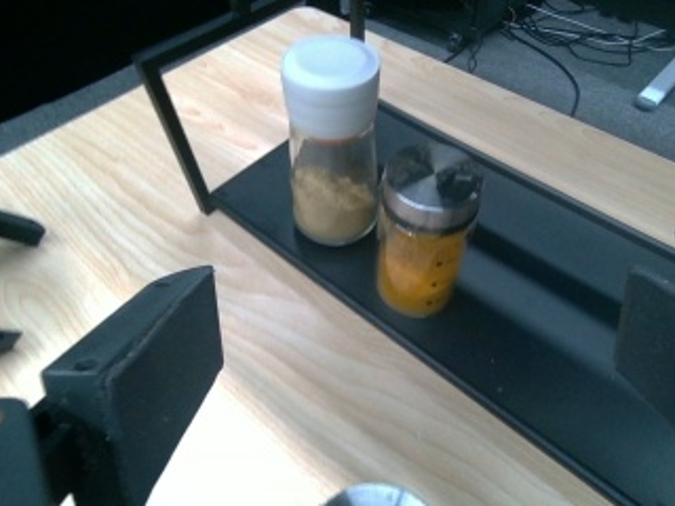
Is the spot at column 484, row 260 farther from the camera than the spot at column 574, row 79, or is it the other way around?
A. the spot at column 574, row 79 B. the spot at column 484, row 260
A
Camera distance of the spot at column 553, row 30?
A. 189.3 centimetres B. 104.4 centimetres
A
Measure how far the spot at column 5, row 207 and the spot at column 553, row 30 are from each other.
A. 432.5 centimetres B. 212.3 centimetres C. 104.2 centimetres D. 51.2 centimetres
B
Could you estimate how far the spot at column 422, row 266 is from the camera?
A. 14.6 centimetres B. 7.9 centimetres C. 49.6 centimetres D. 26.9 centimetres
D
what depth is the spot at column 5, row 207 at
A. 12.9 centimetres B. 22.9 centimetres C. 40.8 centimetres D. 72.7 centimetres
C
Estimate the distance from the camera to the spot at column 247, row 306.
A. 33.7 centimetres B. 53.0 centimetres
A
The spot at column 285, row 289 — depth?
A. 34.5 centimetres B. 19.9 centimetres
A
